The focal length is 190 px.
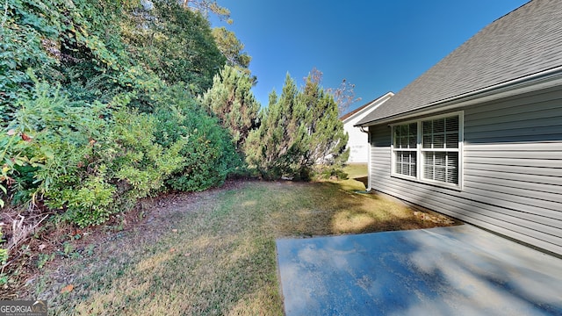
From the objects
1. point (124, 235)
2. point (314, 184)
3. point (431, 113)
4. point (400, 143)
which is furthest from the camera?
point (314, 184)

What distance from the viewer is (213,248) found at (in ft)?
9.11

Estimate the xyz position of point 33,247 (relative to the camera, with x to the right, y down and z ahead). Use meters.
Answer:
(-3.09, 1.13, 2.38)

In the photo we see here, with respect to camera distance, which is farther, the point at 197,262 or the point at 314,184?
the point at 314,184

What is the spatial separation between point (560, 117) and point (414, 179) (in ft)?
8.05

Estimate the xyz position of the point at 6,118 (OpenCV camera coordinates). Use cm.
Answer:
(-331, -48, 230)

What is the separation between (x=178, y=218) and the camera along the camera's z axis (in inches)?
156

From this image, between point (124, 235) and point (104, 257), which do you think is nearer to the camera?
point (104, 257)

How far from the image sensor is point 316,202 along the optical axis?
5098 mm

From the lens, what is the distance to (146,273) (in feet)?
7.32

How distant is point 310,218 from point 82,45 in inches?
254

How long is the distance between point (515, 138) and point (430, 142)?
56.2 inches

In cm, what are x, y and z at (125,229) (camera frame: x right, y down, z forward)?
(-270, 124, 330)

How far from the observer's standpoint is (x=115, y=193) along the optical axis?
327 cm

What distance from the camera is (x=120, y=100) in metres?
3.08

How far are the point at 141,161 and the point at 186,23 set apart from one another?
9.18m

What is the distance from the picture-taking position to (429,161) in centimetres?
436

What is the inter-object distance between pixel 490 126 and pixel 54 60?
7.58 meters

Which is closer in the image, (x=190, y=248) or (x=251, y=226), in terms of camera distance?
(x=190, y=248)

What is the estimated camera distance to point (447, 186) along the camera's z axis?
388 centimetres

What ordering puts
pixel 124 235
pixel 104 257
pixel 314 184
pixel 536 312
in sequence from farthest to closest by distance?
pixel 314 184 → pixel 124 235 → pixel 104 257 → pixel 536 312

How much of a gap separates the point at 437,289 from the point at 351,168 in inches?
453

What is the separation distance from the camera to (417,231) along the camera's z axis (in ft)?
10.8
